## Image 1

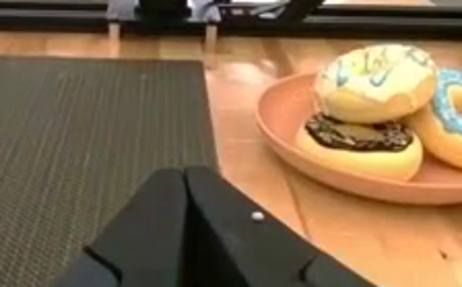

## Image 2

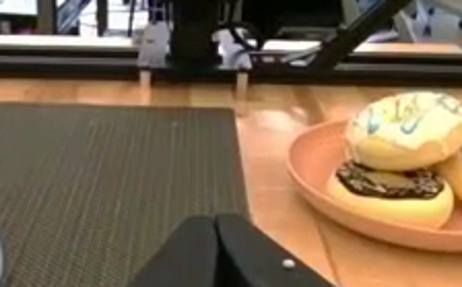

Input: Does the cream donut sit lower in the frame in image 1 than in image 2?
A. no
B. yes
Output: A
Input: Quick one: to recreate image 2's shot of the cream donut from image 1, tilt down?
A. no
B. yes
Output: A
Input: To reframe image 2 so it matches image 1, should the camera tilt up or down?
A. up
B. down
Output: B
